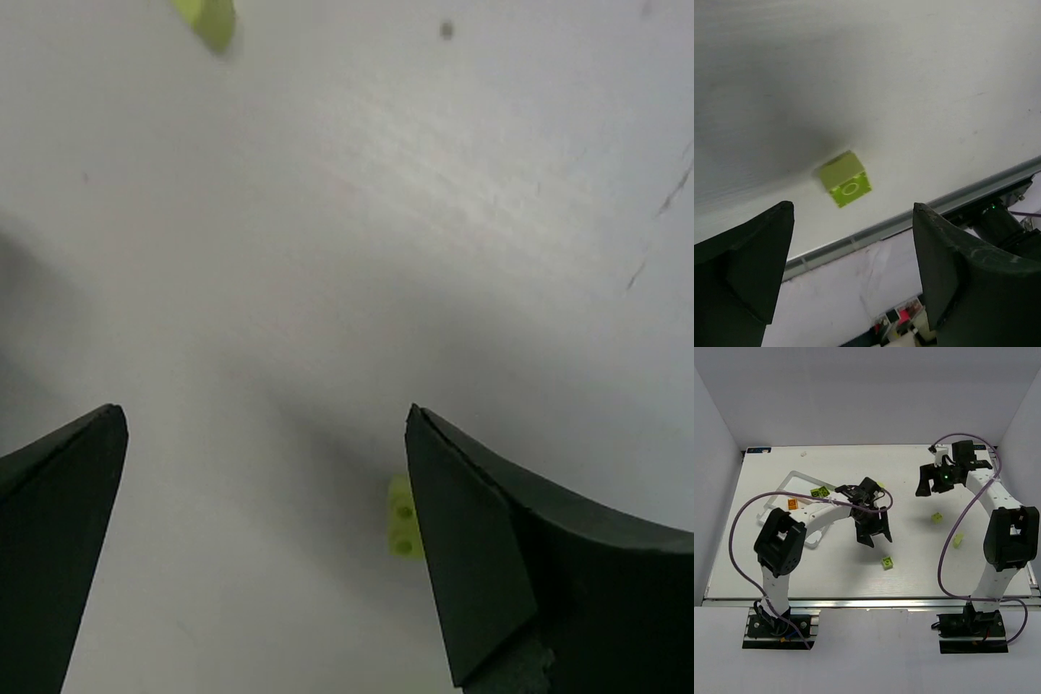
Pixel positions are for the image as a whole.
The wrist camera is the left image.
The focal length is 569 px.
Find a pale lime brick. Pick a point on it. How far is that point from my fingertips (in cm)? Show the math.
Where the fingertips would meet: pixel (265, 418), depth ≈ 14.9 cm
Pale lime brick: pixel (403, 516), depth ≈ 25.0 cm
Ahead = object depth - fingertip depth = 25.0 - 14.9 = 10.1 cm
Right of the fingertips ≈ 5.7 cm
Down from the fingertips ≈ 5.5 cm
Total distance = sqrt(ahead^2 + right^2 + down^2) = sqrt(10.1^2 + 5.7^2 + 5.5^2) = 12.8 cm
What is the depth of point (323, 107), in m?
0.25
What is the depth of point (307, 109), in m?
0.25
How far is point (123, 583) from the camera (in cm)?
32.7
